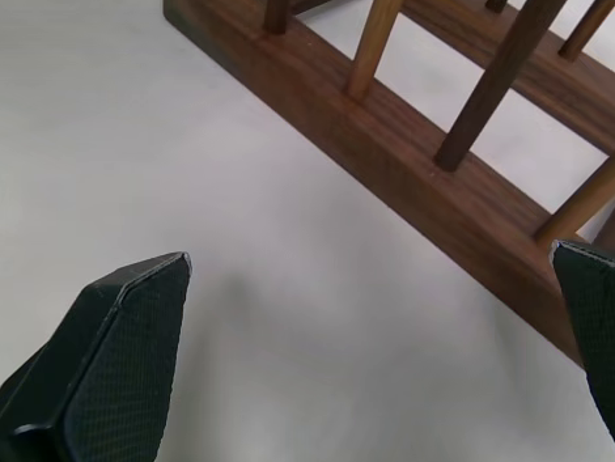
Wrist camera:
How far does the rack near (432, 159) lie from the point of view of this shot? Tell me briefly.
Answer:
The distance between the lens and the rack near (432, 159) is 159 millimetres.
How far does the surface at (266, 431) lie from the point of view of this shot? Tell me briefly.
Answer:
The distance between the lens and the surface at (266, 431) is 118 millimetres.
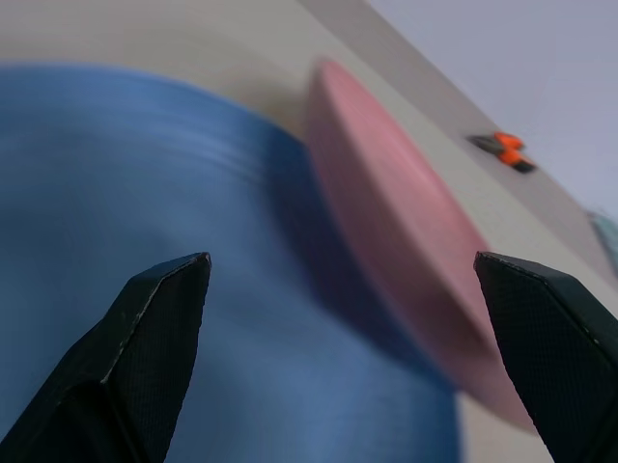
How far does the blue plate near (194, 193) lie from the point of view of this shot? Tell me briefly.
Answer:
The distance between the lens and the blue plate near (194, 193) is 146 millimetres.
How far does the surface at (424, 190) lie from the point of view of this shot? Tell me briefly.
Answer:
The distance between the lens and the surface at (424, 190) is 255 millimetres.
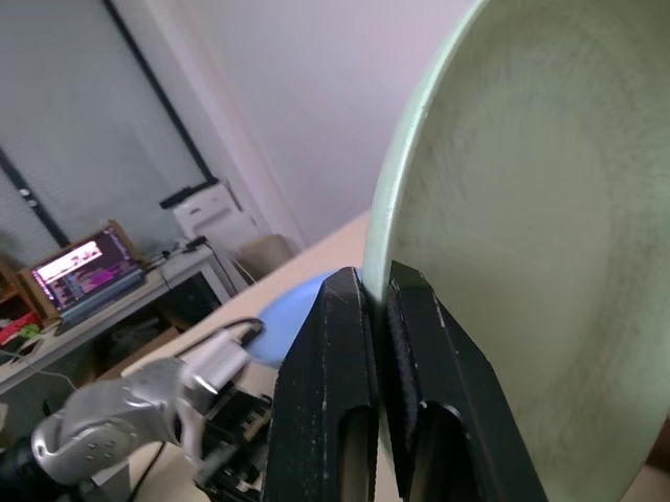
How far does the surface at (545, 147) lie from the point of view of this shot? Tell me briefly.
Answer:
The distance between the lens and the surface at (545, 147) is 133 millimetres.
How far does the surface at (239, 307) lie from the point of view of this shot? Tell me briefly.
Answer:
The distance between the lens and the surface at (239, 307) is 726 millimetres.
